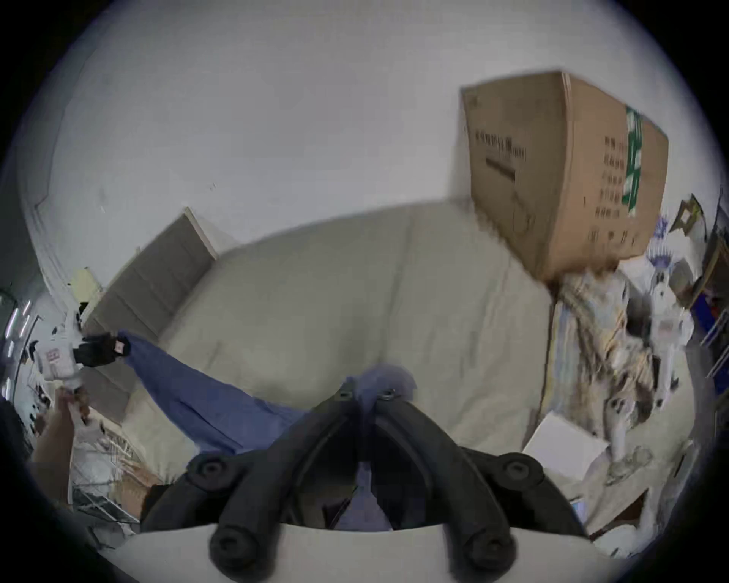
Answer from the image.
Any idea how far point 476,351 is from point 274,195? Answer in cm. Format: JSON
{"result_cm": 105.6}

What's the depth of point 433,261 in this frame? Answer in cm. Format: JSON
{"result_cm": 59.0}

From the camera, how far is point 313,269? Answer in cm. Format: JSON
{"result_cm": 71.2}

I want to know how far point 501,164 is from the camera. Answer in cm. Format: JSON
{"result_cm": 50.5}

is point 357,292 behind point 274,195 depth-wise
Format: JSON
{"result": false}

